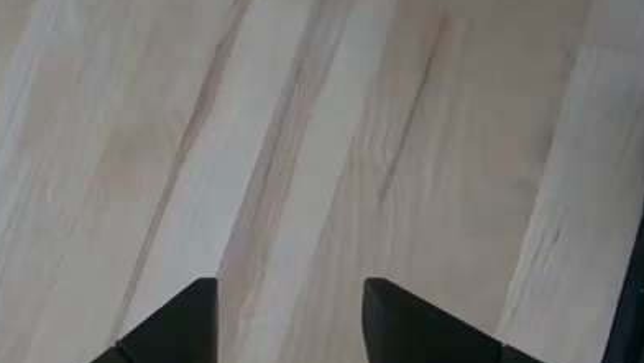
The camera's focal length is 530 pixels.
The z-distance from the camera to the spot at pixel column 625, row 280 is 26.1 centimetres.
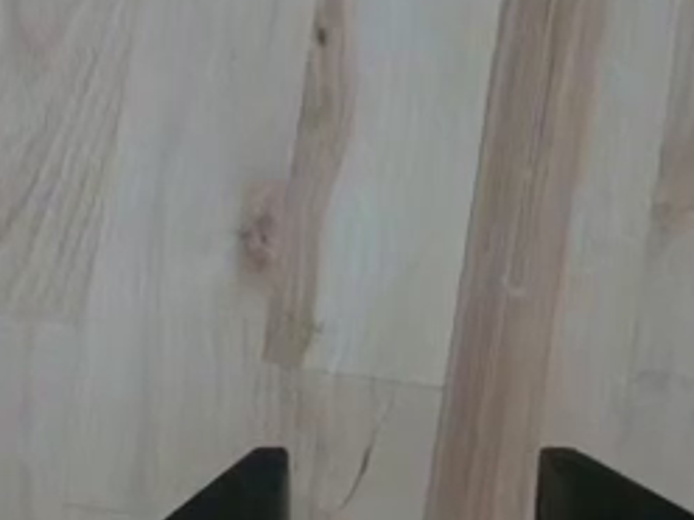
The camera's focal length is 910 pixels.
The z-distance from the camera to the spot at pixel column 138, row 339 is 23.1 centimetres.
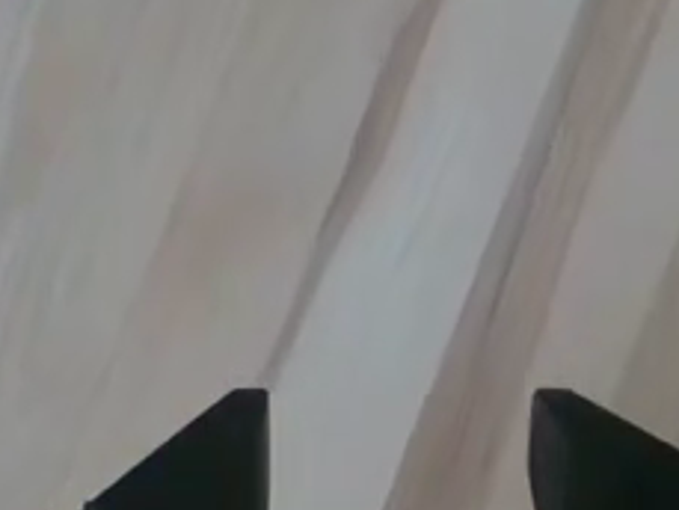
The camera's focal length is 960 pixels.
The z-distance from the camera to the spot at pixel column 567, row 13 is 27.1 centimetres.
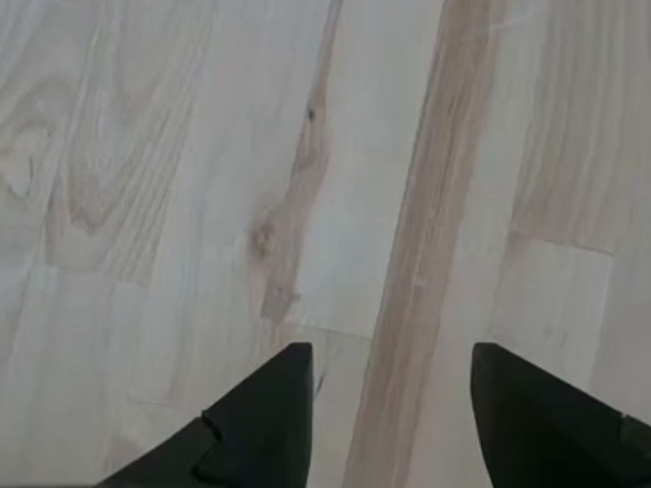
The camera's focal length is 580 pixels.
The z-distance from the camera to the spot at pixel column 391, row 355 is 23.2 centimetres.
